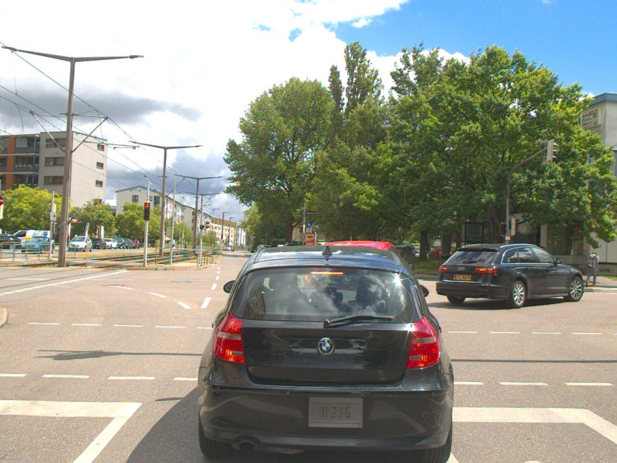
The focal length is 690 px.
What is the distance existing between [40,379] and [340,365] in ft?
14.5

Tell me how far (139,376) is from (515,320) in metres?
8.27

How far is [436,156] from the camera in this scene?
3683 centimetres

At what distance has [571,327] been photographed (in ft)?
40.1

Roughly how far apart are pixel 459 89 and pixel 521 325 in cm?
2877

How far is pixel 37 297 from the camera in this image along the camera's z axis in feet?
54.7

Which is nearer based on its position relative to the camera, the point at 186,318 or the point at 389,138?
the point at 186,318

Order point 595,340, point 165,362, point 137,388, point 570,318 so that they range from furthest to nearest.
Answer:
point 570,318, point 595,340, point 165,362, point 137,388

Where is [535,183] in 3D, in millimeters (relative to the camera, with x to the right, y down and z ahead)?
(11264, -2300, 34610)

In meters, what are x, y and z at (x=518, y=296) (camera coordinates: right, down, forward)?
(4.89, 1.43, 16.21)

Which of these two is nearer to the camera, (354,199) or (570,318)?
(570,318)

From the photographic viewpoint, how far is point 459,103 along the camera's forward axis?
37316mm

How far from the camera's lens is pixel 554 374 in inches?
310

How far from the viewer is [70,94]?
1298 inches

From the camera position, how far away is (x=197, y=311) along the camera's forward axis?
45.4ft

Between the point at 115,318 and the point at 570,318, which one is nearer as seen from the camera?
the point at 115,318

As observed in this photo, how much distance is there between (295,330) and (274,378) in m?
0.32

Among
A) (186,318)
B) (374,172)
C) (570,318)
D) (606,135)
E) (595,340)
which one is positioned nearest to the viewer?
(595,340)

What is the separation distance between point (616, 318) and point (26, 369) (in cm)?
1123

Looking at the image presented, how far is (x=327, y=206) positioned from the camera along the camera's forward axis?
5118 centimetres

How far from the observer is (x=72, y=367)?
7807mm

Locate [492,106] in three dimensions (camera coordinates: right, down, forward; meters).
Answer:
(9.94, -6.45, 37.63)

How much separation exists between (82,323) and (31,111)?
79.4 feet
